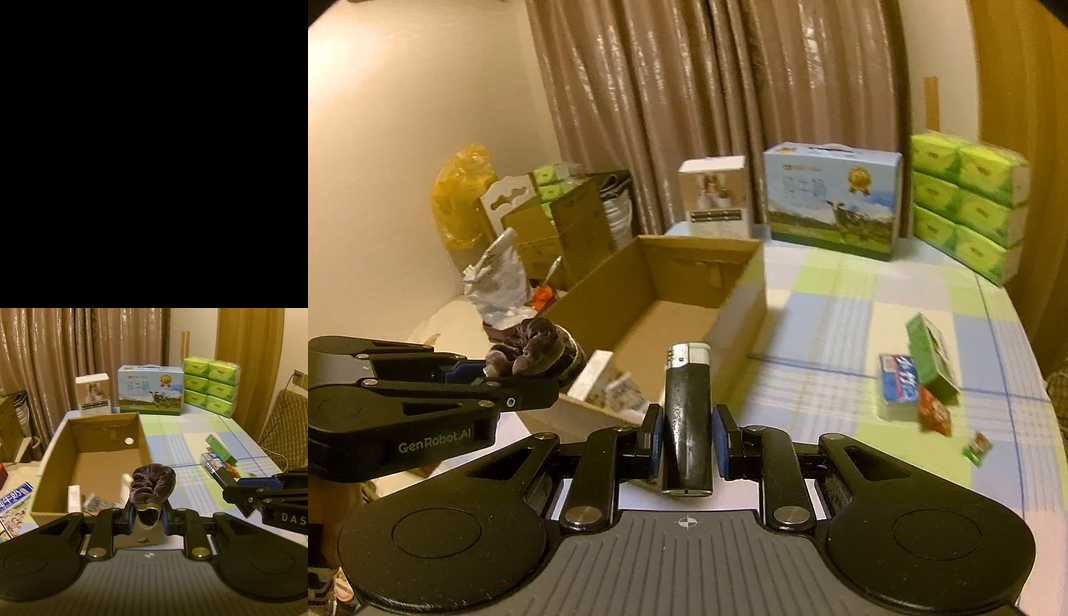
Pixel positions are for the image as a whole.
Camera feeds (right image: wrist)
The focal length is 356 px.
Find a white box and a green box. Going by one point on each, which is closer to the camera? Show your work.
White box: at (716, 197), depth ~ 69.4 cm
Green box: at (931, 355), depth ~ 35.3 cm
Compare the depths: 35.3 < 69.4
Closer: green box
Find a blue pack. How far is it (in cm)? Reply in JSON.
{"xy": [898, 382], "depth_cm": 36.4}
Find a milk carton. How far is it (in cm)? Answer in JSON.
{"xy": [833, 200], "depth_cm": 62.3}
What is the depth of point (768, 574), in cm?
4.3
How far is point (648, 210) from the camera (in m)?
1.787
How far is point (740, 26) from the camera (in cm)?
107.8
